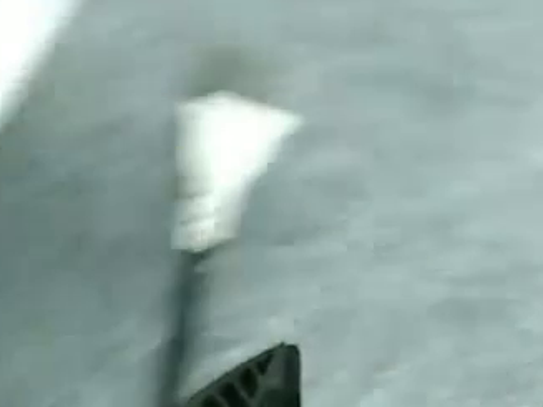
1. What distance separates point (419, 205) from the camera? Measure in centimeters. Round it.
around 21 cm
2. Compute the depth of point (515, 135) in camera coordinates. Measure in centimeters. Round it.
around 21 cm
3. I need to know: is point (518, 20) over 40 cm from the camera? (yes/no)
no
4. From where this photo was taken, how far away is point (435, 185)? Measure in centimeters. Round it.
around 21 cm
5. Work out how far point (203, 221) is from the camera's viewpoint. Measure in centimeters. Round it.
around 22 cm
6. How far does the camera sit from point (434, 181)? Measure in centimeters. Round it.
around 21 cm
